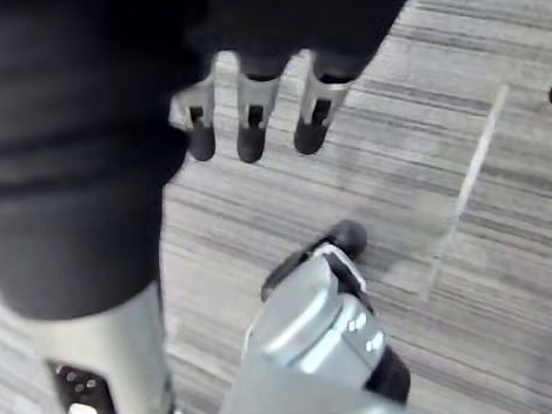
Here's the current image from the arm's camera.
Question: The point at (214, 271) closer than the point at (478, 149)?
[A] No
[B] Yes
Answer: [A]

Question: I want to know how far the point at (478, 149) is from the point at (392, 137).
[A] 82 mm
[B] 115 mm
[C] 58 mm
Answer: [B]

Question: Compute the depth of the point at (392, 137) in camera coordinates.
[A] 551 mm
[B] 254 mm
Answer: [A]

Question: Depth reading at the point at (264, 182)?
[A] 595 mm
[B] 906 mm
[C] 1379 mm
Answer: [A]

